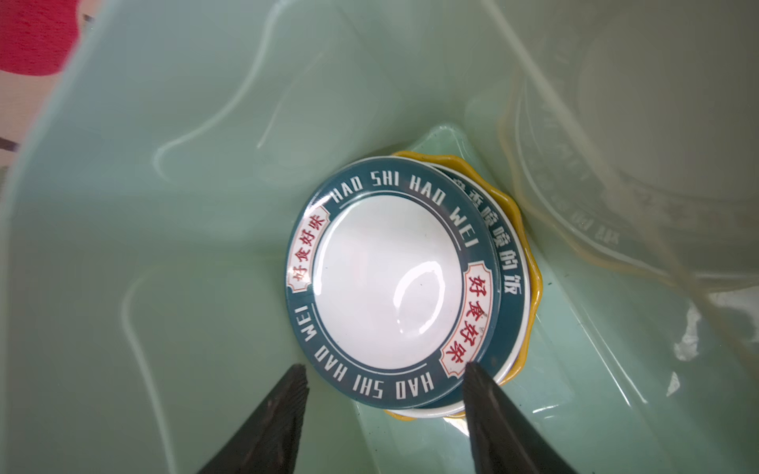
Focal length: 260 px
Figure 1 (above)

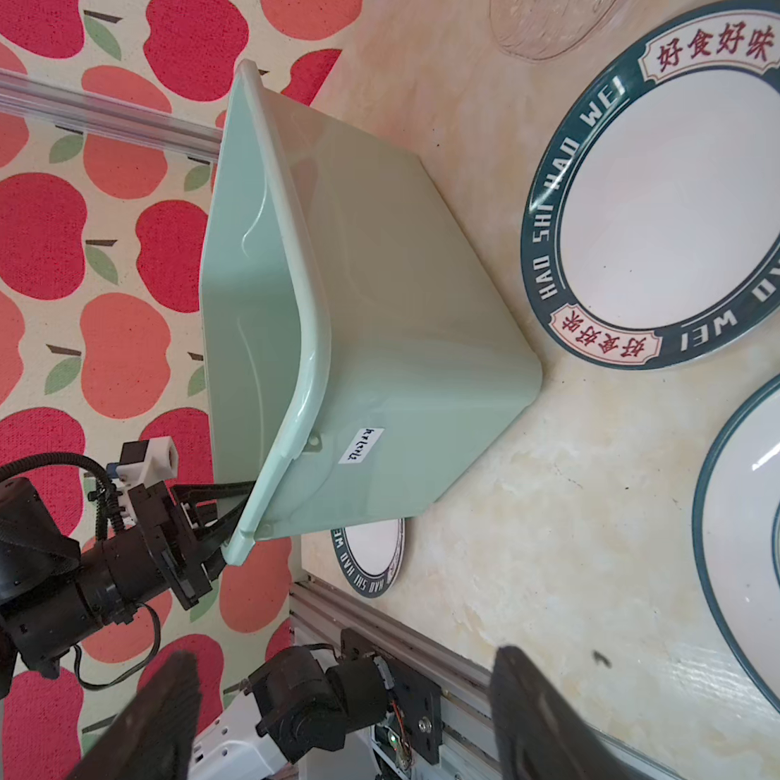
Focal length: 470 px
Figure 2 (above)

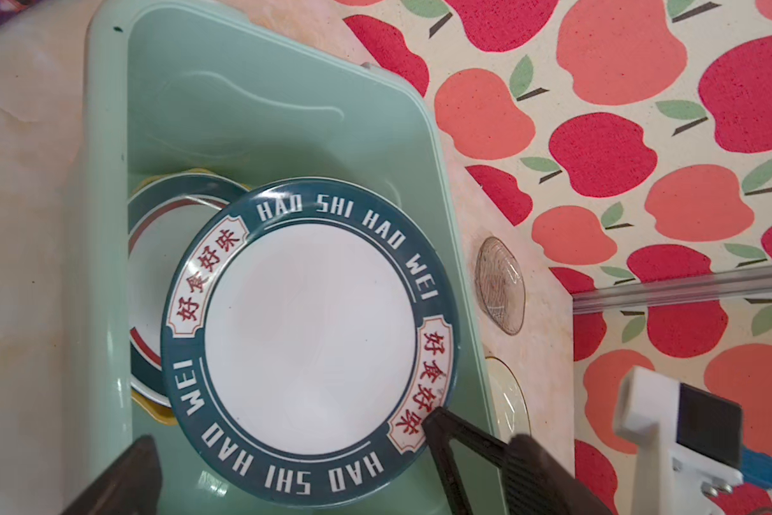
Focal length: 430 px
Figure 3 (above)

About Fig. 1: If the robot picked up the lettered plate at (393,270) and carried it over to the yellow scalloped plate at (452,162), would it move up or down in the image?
up
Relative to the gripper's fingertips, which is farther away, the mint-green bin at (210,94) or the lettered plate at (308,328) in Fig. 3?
the mint-green bin
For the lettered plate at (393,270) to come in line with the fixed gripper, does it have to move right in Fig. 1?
no
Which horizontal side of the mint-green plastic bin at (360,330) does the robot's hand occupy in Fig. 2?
left
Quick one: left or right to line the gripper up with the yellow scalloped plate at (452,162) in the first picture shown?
right
